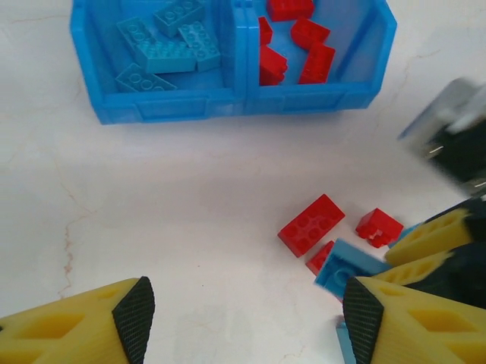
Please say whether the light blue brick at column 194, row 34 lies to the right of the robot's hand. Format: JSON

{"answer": false}

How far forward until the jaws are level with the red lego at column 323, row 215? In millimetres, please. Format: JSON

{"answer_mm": 187}

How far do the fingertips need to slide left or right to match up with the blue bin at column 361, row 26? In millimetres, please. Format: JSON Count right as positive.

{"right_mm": 129}

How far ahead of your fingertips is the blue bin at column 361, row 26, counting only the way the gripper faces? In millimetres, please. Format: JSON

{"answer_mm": 308}

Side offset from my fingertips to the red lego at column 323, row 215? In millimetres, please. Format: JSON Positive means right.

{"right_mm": 77}

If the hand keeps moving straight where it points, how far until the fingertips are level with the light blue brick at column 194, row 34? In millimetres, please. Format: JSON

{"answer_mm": 355}

